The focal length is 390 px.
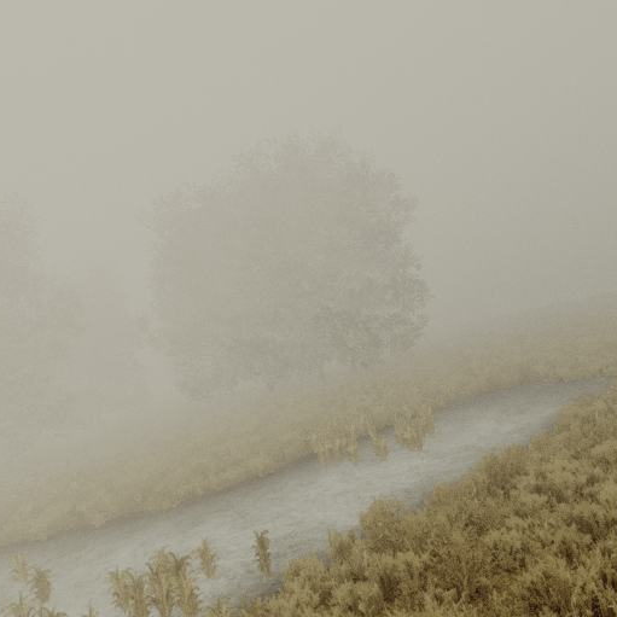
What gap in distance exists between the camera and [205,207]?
91.3 ft

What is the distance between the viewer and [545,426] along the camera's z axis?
9781mm

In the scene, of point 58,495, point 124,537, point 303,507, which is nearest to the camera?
point 303,507

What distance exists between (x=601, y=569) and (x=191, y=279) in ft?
91.0

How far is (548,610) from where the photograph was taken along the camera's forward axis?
161 inches

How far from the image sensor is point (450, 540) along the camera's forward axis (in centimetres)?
528

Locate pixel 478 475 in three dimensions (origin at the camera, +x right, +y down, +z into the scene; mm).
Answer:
(3124, 3049, 6714)

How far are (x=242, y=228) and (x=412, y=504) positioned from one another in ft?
68.8

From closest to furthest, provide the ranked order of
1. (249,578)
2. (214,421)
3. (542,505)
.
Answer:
(542,505) < (249,578) < (214,421)

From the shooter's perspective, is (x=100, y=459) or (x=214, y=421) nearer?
(x=100, y=459)

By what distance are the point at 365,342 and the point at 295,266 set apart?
7086 mm

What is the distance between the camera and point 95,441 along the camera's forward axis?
2762 cm

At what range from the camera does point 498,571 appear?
5003 millimetres

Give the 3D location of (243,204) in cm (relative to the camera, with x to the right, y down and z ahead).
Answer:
(-480, -778, 3001)

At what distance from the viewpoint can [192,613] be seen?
213 inches

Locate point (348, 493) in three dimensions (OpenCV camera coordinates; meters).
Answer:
(0.99, 4.50, 9.15)

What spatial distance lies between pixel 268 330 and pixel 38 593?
61.3 feet

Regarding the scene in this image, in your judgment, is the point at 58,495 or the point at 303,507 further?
the point at 58,495

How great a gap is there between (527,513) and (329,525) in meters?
3.86

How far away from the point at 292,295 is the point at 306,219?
20.0 feet

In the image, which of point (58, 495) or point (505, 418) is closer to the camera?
point (505, 418)

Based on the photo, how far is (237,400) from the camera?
30.8m

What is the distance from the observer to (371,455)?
1123 cm
